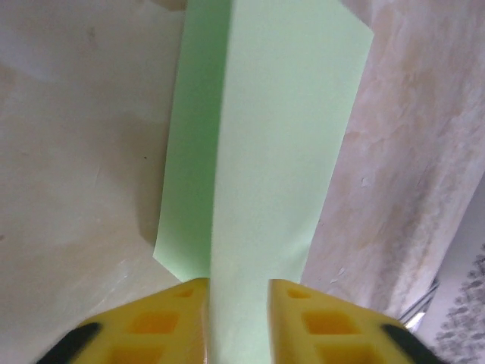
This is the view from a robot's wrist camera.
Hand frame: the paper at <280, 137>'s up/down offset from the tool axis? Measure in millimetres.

up 36

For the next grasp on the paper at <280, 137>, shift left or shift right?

right

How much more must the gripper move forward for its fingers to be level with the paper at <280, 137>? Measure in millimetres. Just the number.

48

